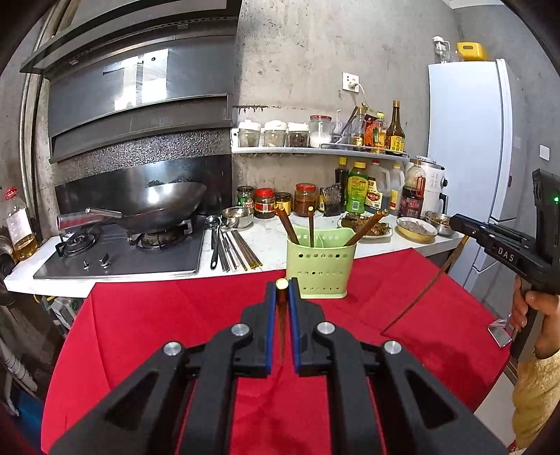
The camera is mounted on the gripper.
The distance between the lens and the surface at 174,335 is 33.3 cm.
The distance separating the surface at 335,74 and the surface at 242,294 is roughly 94.5 cm.
From the viewpoint of this photo, the surface at 337,314 is 40.6 cm away.
Of the two, the surface at 272,412 and the surface at 242,294, the farther is the surface at 242,294.
The picture puts the surface at 278,171 at a depth of 88.1 cm.
The surface at 397,179 is at a depth of 91.0 cm.
